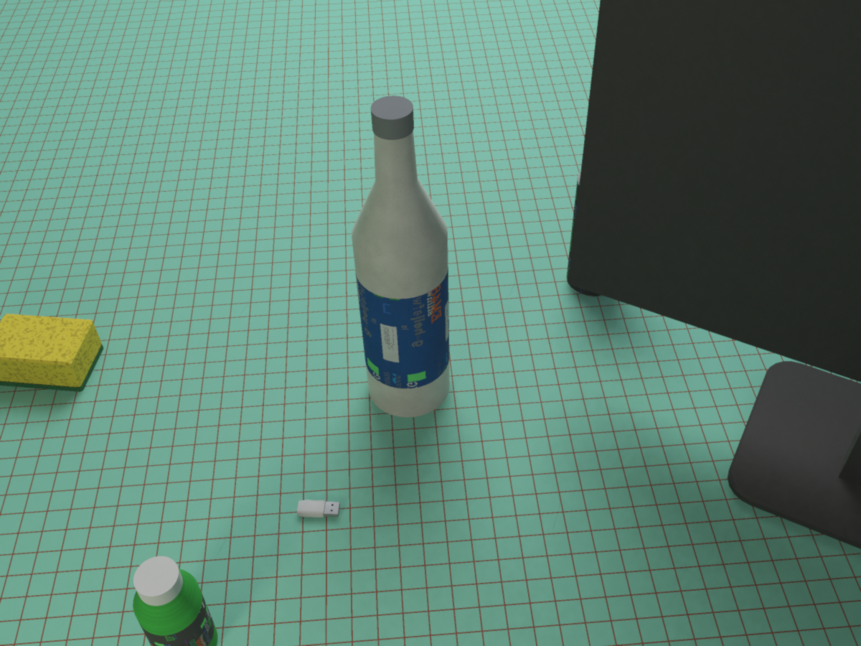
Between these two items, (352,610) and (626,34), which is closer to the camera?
(626,34)

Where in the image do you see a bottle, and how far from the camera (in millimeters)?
(171, 606), 635 millimeters

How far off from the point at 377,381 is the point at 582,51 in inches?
26.41

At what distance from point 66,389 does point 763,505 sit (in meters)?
0.628

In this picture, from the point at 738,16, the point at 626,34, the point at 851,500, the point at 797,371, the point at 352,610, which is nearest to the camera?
the point at 738,16

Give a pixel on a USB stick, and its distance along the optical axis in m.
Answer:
[318,509], 0.774 m

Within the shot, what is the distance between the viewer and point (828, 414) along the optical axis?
826 millimetres

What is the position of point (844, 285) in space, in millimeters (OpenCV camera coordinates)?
(304, -28, 687)

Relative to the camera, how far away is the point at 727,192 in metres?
0.683

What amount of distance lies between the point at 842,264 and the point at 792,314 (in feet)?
0.209

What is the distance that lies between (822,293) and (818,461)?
0.169m

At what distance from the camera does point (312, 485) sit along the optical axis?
0.799m

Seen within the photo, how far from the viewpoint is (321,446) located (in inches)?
32.56

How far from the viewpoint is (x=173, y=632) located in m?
0.644

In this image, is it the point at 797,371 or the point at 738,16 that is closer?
the point at 738,16

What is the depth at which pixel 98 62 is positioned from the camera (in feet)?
4.236

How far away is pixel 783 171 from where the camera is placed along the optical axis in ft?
2.135

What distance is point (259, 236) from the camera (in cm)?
102.7

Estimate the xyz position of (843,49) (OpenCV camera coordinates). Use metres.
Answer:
(0.254, -0.168, 0.577)
